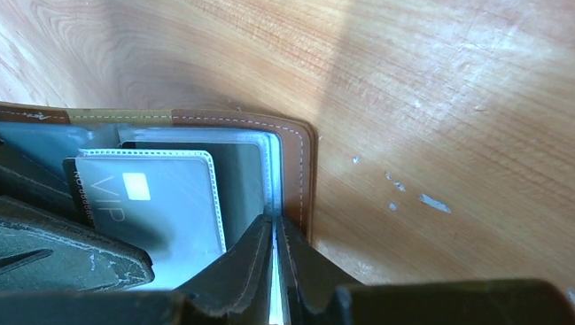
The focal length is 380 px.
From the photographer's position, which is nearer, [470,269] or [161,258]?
[470,269]

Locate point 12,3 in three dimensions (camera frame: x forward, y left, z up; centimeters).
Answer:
(29.1, 21.2, 12.3)

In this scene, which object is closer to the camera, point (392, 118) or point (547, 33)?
point (547, 33)

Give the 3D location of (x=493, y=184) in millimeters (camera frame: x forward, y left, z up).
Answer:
(94, -51, -6)

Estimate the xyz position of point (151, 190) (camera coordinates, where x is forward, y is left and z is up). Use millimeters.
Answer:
(138, 50, -10)

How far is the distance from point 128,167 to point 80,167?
0.018 m

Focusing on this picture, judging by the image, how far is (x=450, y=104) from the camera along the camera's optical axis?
95mm

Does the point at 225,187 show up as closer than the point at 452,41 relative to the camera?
No

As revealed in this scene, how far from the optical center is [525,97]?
84 mm

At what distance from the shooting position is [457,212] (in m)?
0.103

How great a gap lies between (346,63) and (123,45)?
137 millimetres

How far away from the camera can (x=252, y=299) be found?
0.071m

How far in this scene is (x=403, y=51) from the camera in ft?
0.326

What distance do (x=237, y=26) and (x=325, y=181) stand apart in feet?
0.207

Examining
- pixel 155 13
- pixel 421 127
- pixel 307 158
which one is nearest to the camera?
pixel 421 127

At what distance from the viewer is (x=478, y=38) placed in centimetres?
8.7

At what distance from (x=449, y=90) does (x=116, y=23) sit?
0.559 ft

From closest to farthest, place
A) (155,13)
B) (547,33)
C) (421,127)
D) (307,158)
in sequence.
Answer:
(547,33), (421,127), (307,158), (155,13)

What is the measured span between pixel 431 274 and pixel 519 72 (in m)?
0.063

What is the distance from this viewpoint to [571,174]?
8.3 centimetres

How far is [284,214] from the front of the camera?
144mm

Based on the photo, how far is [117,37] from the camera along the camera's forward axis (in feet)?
0.650

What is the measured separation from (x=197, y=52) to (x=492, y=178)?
4.67 inches
